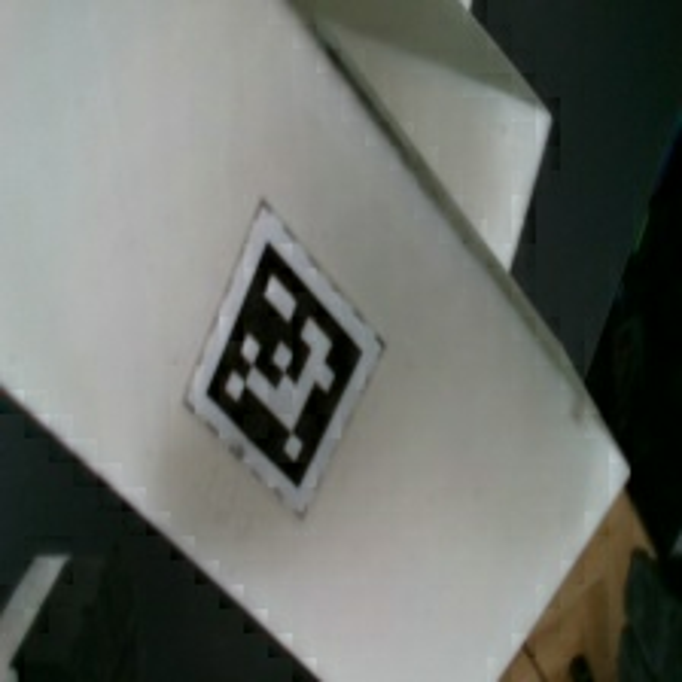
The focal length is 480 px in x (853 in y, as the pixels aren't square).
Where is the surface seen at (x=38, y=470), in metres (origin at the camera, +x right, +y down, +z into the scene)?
(-0.182, 0.045, 0.285)

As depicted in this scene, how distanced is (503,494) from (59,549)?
0.307 m

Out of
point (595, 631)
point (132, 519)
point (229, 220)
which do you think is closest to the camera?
point (229, 220)

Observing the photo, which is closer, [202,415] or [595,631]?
[202,415]

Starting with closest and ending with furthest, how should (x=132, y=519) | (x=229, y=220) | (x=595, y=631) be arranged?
(x=229, y=220) → (x=132, y=519) → (x=595, y=631)

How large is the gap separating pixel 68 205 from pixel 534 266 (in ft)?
0.888

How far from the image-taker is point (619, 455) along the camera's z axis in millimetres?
90

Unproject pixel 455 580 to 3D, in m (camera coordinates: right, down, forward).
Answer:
(0.022, 0.027, 0.095)

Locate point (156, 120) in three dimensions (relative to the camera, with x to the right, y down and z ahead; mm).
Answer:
(-29, -18, 73)

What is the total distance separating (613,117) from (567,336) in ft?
0.270

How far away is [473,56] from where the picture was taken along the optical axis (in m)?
0.129

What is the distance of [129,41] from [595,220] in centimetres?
28.7

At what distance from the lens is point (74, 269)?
7.7cm

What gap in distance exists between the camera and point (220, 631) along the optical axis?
0.353 m

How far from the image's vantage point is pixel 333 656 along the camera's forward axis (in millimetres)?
98

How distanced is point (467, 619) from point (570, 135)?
22.3 centimetres

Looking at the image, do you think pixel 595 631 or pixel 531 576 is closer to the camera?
pixel 531 576

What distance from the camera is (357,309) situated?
0.081 m

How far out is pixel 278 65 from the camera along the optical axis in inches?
2.83

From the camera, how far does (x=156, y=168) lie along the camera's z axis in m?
0.074

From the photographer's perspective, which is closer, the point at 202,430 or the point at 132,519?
the point at 202,430

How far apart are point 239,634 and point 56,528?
0.129 m

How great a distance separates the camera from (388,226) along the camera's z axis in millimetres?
78
